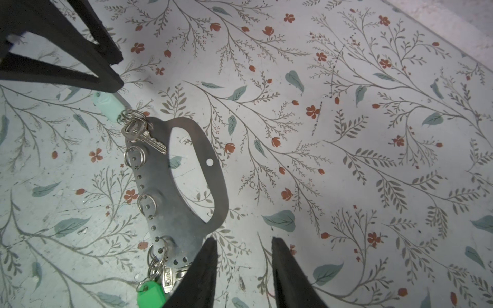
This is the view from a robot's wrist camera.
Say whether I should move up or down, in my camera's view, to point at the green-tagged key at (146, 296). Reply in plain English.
In the gripper's camera frame, the direction toward the green-tagged key at (146, 296) is down.
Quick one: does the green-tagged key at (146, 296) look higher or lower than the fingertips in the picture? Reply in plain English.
In the picture, the green-tagged key at (146, 296) appears lower than the fingertips.
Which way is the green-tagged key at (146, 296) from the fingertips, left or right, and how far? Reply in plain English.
To line the gripper up with the green-tagged key at (146, 296), it needs to move 3.3 in left.
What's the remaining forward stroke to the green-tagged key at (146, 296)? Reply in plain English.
Depth-wise, along the approach, the green-tagged key at (146, 296) lies in front of the fingers by 0.7 in.
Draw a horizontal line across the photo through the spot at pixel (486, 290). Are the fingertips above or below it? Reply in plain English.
The fingertips appear above the spot at pixel (486, 290) in the photo.
